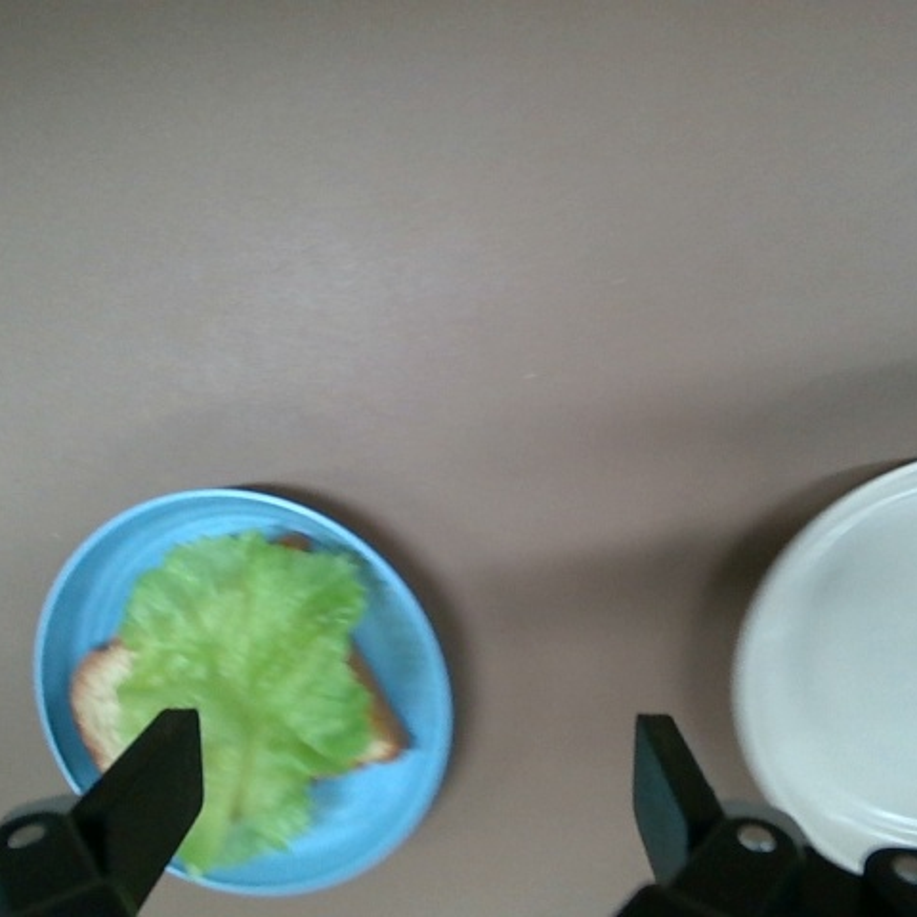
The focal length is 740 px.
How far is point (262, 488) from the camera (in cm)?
34.8
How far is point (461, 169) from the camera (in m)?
0.315
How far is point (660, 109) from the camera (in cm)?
30.2
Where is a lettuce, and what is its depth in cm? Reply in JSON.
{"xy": [237, 625], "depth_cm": 32.0}
